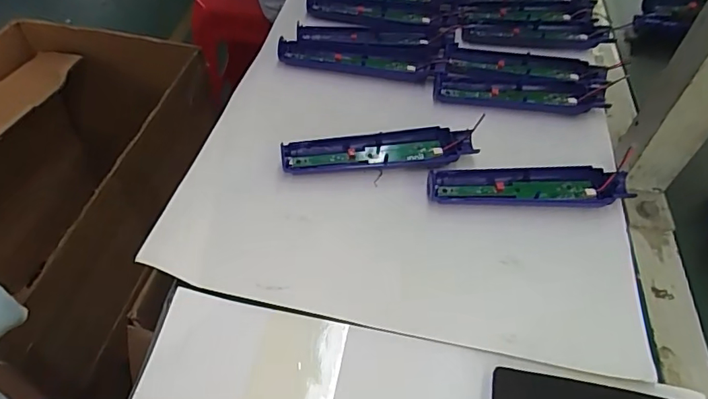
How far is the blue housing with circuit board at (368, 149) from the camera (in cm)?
44.8
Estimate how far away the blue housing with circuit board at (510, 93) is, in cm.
52.0
